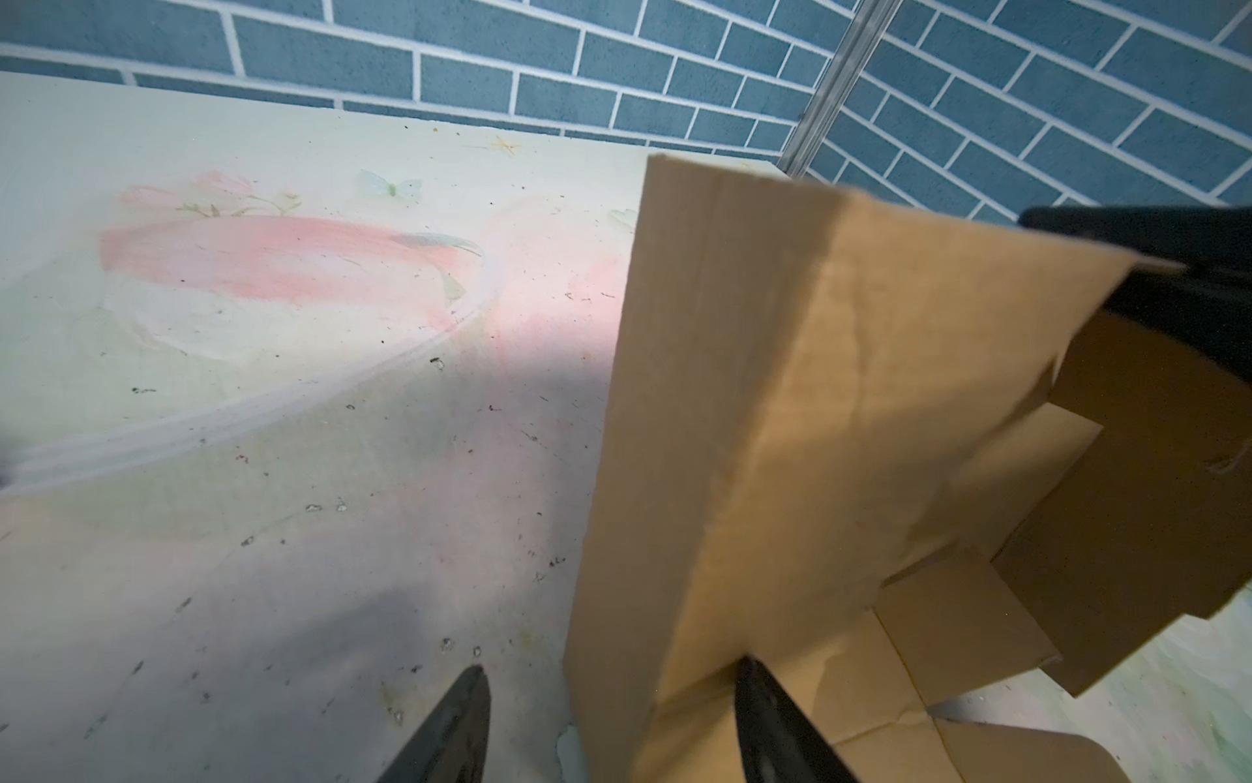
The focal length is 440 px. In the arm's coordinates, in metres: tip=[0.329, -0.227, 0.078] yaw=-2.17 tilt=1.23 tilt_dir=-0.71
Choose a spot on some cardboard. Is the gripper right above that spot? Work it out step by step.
Cardboard: pixel (841, 335)
Where the gripper would land: (538, 747)
Error right in the image ≈ 0.007 m
Error up in the image ≈ 0.019 m
Image right, in the arm's axes = (cos(yaw), sin(yaw)) = (cos(-2.17), sin(-2.17)) = (-0.564, -0.826)
Image up, in the arm's axes = (-sin(yaw), cos(yaw)) = (0.826, -0.564)
Move = error right × image right + error up × image up = 0.007 × (-0.564, -0.826) + 0.019 × (0.826, -0.564) = (0.012, -0.016) m
Target = tip + move = (0.329, -0.227) + (0.012, -0.016) = (0.341, -0.243) m
Distance to move = √(0.012² + (-0.016)²) = 0.02000 m
Lined up (within 0.02 m)? 0.02000 ≥ 0.02, so no
